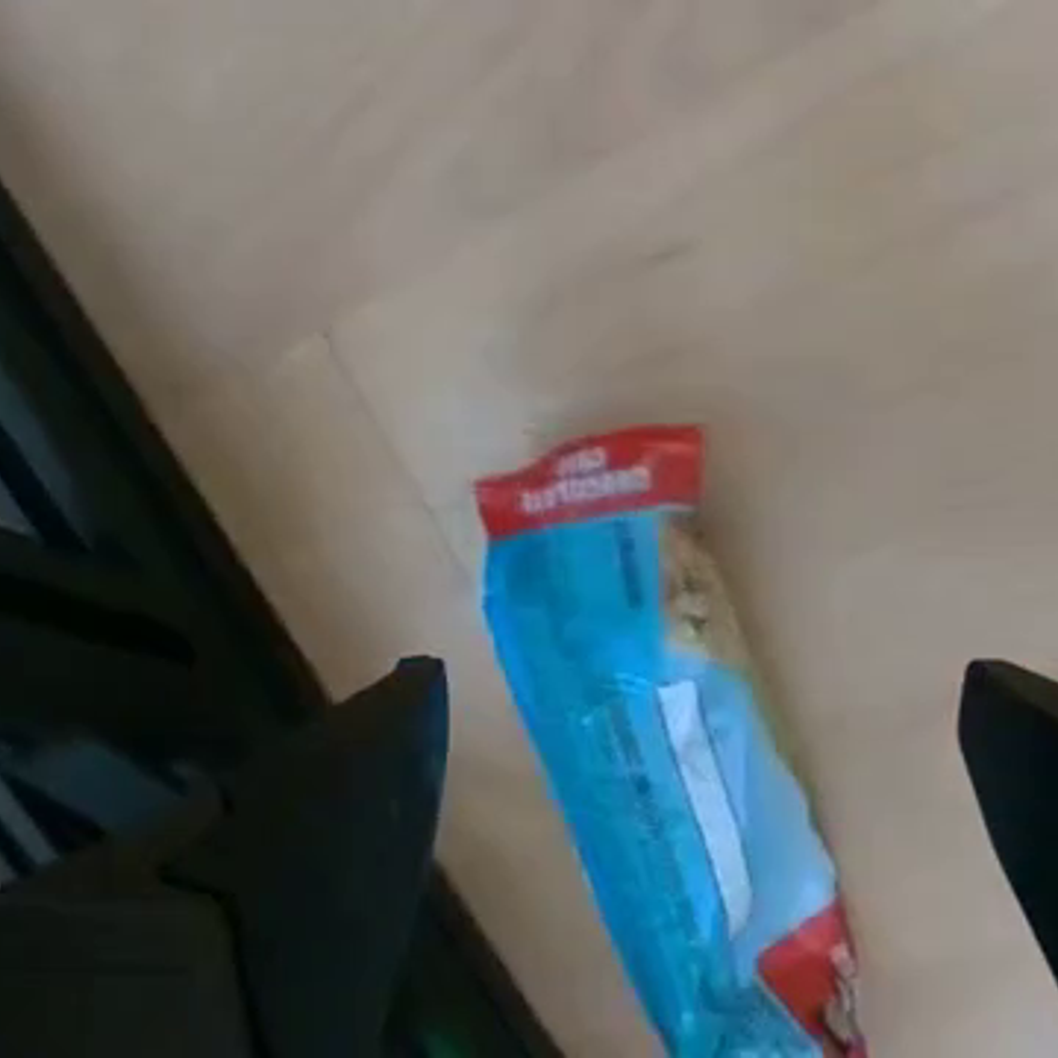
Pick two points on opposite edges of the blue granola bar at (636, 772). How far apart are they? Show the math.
True span ≈ 3.2 cm
Edges: (554, 798), (770, 732)
Span in the image = √((770 - 554)² + (798 - 732)²) = 226 px
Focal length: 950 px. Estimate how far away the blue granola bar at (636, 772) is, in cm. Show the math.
Distance from the camera = focal length × true span / span in the image = 950 × 3.2 / 226 = 13.5 cm
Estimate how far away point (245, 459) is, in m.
0.158
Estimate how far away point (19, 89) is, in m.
0.144
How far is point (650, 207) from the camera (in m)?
0.130
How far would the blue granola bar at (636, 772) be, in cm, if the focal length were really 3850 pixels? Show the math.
Distance from the camera = focal length × true span / span in the image = 3850 × 3.2 / 226 = 54.5 cm
